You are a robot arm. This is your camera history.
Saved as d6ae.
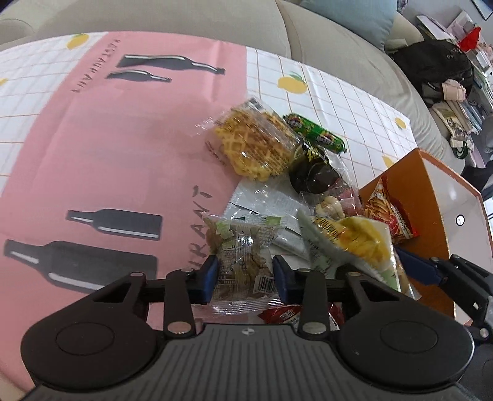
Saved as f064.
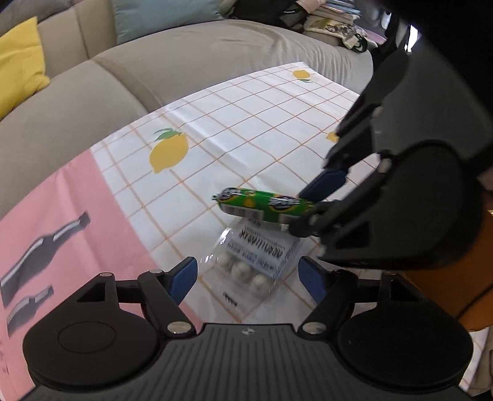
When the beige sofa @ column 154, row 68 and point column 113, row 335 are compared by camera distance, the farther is the beige sofa @ column 154, row 68.
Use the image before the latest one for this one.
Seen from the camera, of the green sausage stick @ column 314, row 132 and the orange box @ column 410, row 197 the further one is the green sausage stick.
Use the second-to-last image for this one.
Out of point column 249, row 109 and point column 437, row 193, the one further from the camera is point column 437, row 193.
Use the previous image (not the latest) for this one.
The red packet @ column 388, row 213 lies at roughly 0.210 m from the camera.
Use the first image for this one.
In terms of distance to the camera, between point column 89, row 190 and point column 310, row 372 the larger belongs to point column 89, row 190.
